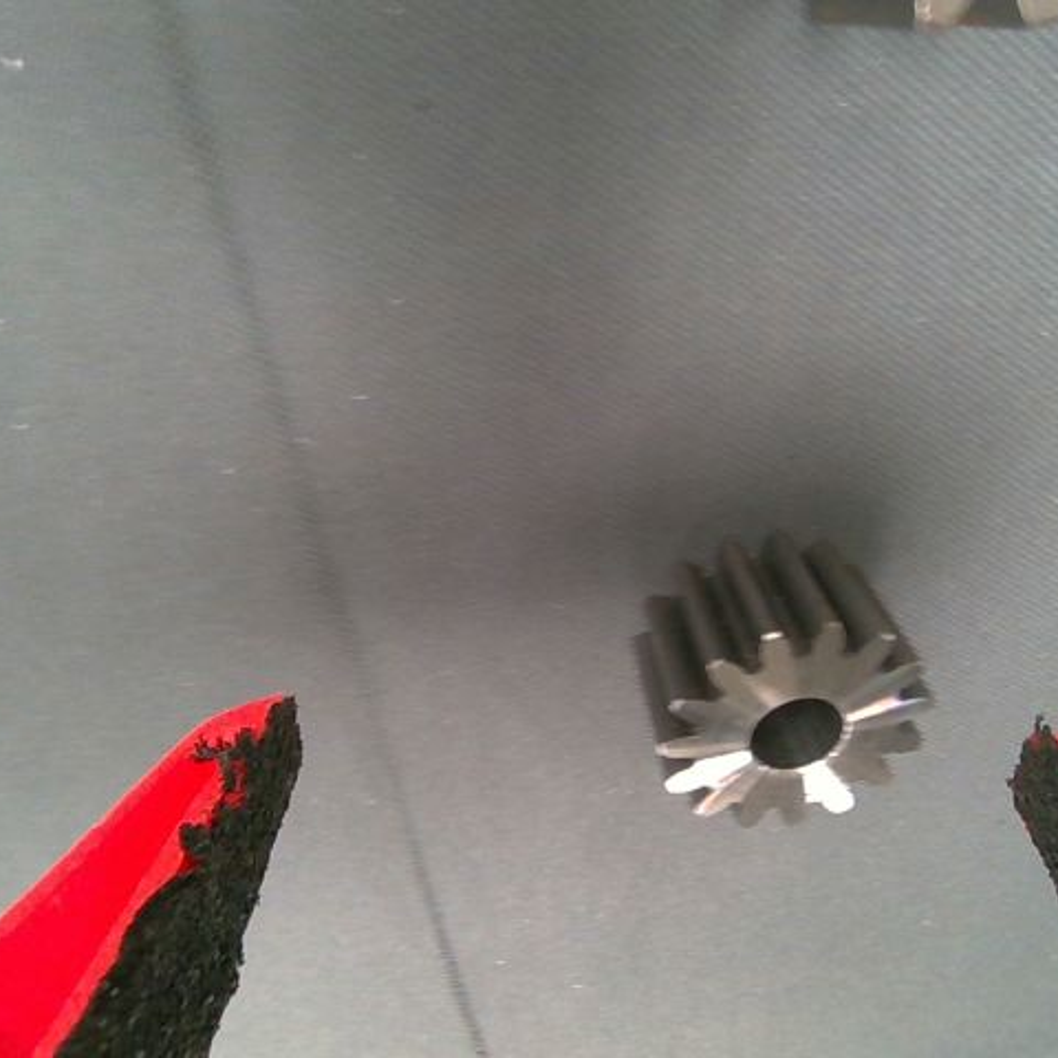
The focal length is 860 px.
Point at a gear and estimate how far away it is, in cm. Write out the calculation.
Pixel: (785, 706)
Edges: (780, 534), (799, 811)
Apparent span = √((799 − 780)² + (811 − 534)²) = 278 px
Actual span ≈ 4.5 cm
Distance = focal length × actual span ÷ apparent span = 860 × 4.5 ÷ 278 = 13.9 cm
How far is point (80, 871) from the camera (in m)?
0.06
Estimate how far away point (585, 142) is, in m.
0.11
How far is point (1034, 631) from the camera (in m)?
0.16
